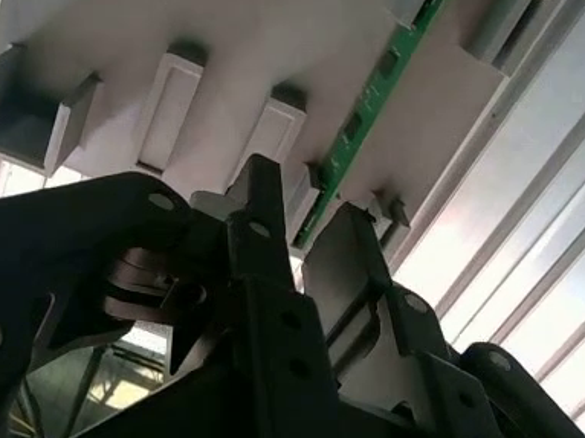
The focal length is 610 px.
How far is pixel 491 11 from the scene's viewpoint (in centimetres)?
24.9

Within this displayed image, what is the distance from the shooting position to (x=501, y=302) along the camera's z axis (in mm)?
334

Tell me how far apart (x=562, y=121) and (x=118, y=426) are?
0.267 m

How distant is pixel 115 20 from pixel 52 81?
0.131 ft

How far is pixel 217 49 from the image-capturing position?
0.258 meters

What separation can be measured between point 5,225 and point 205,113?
0.189m

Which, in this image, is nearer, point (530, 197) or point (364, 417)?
point (364, 417)

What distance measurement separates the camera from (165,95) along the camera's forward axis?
0.845 feet

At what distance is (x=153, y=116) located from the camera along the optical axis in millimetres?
261

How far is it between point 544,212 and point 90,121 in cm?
22.3

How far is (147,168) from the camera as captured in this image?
28.1 cm

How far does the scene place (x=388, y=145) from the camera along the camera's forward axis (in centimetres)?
28.2

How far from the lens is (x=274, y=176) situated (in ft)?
0.486

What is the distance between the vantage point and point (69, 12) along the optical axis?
0.817 ft

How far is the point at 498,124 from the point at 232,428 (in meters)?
0.241

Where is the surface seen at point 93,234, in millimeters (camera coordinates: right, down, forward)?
(-32, 2, 96)

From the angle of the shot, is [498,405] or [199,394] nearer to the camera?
[199,394]

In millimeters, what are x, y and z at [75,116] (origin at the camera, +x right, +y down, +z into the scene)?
(-88, -41, 243)

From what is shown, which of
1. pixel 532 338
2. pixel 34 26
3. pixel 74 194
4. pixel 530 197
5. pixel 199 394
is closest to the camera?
pixel 199 394

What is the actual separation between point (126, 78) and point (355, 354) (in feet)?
0.607

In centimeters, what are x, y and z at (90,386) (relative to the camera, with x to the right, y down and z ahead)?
(-49.1, 40.9, 143.3)

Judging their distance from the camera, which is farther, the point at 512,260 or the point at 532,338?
the point at 532,338

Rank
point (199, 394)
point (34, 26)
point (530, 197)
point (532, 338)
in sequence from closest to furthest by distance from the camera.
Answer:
point (199, 394), point (34, 26), point (530, 197), point (532, 338)
